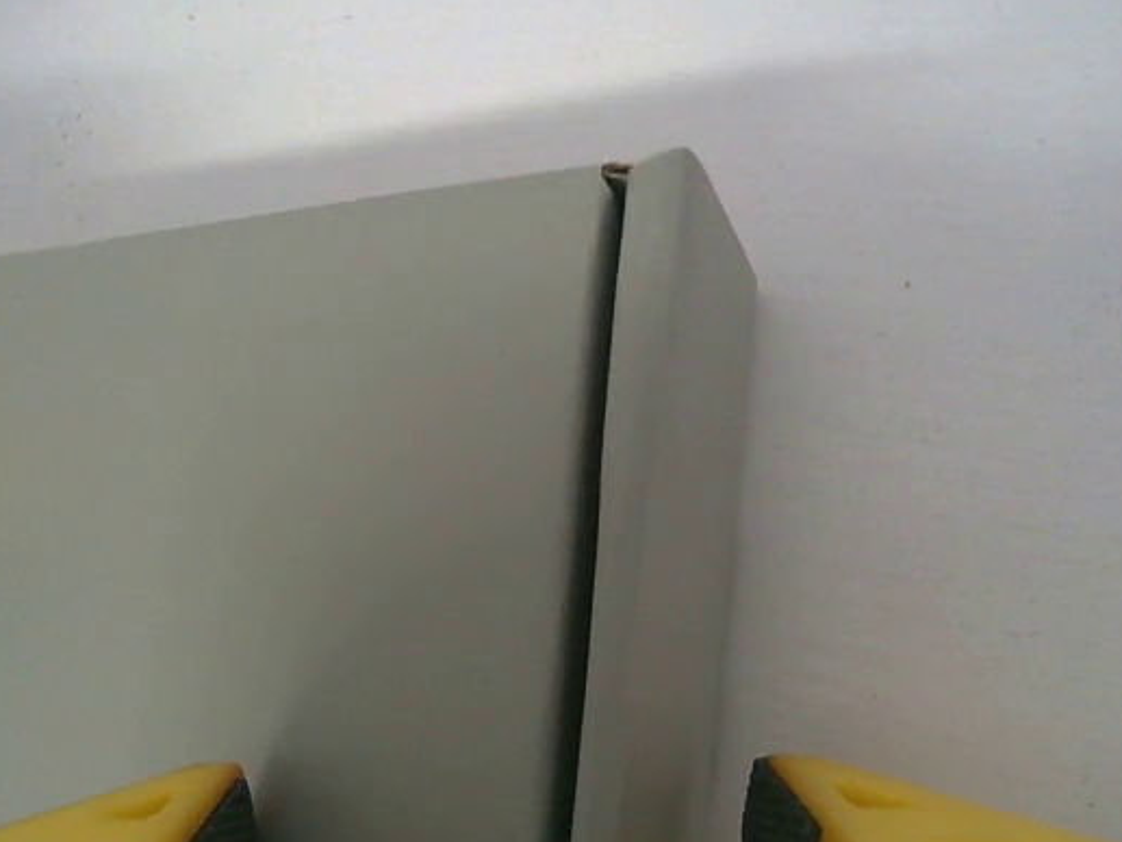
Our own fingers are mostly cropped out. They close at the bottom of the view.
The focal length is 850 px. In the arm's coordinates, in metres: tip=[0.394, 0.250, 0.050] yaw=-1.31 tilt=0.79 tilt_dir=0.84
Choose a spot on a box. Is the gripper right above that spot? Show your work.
Box: pixel (235, 545)
Going straight down, the gripper lands at: (508, 802)
Error right in the picture ≈ -0.028 m
Error up in the picture ≈ 0.028 m
Picture right, in the arm's axes = (cos(yaw), sin(yaw)) = (cos(-1.31), sin(-1.31)) = (0.258, -0.966)
Picture up, in the arm's axes = (-sin(yaw), cos(yaw)) = (0.966, 0.258)
Move = error right × picture right + error up × picture up = -0.028 × (0.258, -0.966) + 0.028 × (0.966, 0.258) = (0.020, 0.034) m
Target = tip + move = (0.394, 0.250) + (0.020, 0.034) = (0.414, 0.284) m
Distance to move = √(0.020² + 0.034²) = 0.039 m
Lined up (within 0.02 m)? 0.039 ≥ 0.02, so no
